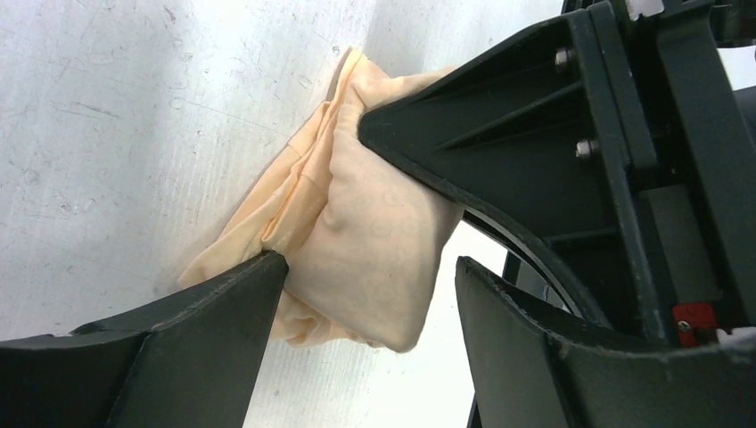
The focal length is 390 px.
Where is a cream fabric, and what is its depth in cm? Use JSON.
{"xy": [357, 225], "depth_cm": 13.3}
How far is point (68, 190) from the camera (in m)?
0.104
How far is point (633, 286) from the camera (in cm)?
8.5
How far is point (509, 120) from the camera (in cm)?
11.2
